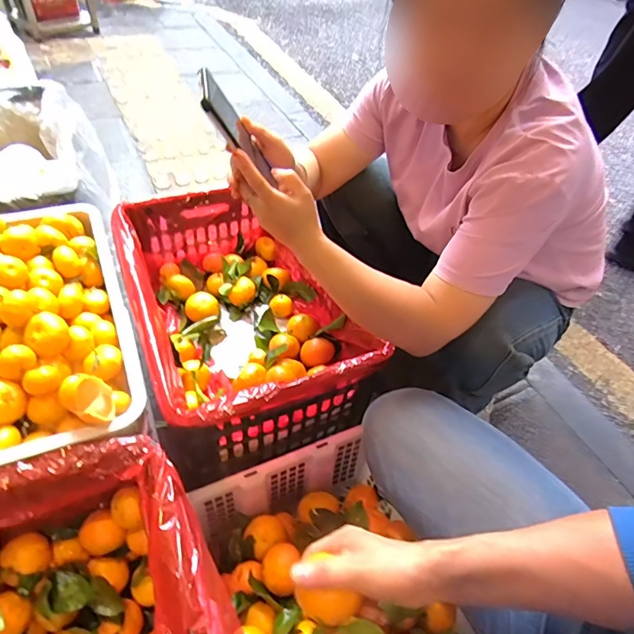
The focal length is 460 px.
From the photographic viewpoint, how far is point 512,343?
59.6cm

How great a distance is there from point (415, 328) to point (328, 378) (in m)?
0.134

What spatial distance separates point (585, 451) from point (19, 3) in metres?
2.435

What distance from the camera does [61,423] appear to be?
0.580 metres

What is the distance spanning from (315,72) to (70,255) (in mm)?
1873

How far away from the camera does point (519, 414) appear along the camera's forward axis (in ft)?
3.103

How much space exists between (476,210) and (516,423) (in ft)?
1.863

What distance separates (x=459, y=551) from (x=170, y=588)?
296mm

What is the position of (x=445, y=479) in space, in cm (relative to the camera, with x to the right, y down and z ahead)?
(14.5, 18.4, 51.6)

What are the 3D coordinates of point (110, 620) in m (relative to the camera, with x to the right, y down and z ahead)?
(-0.260, 0.381, 0.574)

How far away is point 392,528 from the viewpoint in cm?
66.5

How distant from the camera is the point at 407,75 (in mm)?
525

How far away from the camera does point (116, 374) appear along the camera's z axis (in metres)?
0.621

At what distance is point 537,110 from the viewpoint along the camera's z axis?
1.737ft

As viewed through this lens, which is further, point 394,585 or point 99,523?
point 99,523

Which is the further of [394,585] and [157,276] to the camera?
[157,276]

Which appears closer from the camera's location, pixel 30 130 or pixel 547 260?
pixel 547 260

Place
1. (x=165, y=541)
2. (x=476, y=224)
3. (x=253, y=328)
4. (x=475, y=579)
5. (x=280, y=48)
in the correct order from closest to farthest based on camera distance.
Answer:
(x=475, y=579) → (x=165, y=541) → (x=476, y=224) → (x=253, y=328) → (x=280, y=48)

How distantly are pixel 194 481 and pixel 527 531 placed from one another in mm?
473

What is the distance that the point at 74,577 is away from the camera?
0.557 metres

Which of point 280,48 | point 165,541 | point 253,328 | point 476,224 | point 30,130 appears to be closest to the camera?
point 165,541

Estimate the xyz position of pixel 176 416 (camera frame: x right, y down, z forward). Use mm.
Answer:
(-170, 120, 553)

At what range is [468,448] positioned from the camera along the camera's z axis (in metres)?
0.523
